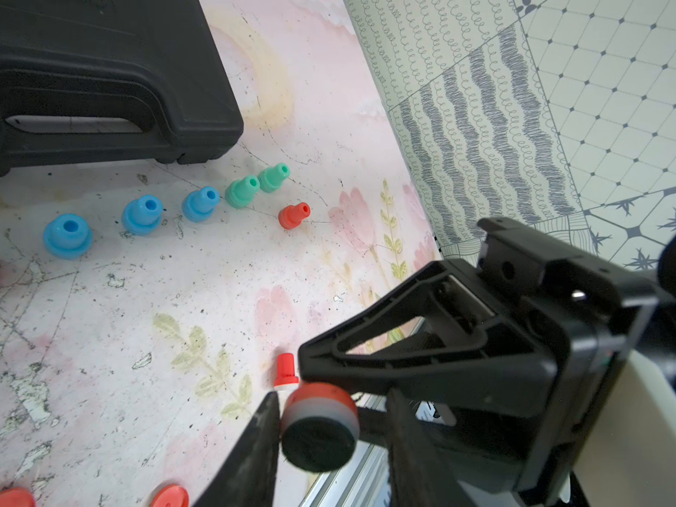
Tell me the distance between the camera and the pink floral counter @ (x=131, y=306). I'd estimate 22.8 centimeters.
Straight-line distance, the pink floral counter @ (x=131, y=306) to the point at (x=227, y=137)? approx 15.8 centimeters
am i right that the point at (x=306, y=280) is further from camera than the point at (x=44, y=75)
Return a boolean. true
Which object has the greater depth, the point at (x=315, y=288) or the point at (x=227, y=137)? I think the point at (x=315, y=288).
